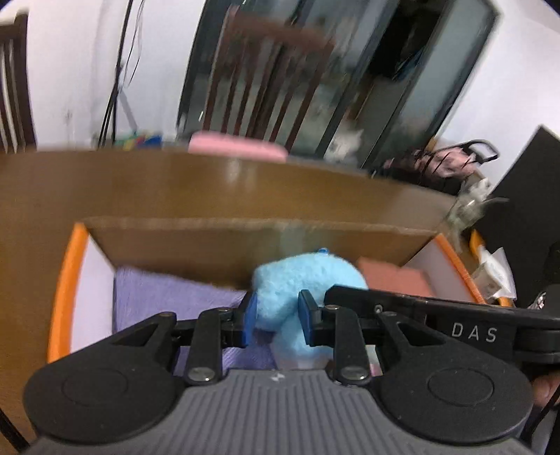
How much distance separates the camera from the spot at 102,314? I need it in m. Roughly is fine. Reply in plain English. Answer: The camera is separated from the spot at 102,314 by 0.12 m.
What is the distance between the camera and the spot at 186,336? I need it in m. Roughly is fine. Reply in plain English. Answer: The spot at 186,336 is at a depth of 0.09 m.
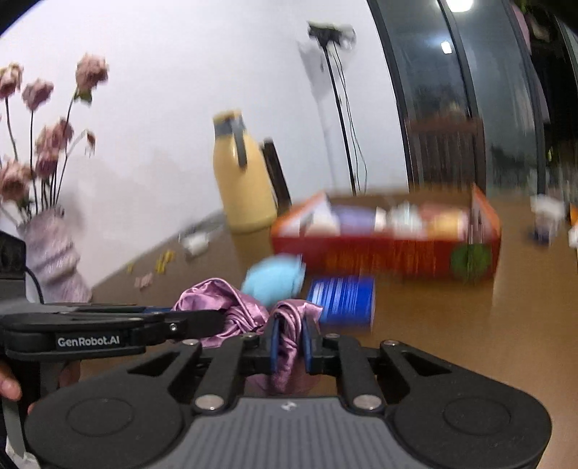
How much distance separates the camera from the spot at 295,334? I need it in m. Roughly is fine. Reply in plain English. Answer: The camera is separated from the spot at 295,334 by 0.13 m.
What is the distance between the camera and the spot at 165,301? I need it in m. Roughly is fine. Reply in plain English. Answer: The spot at 165,301 is at a depth of 0.43 m.
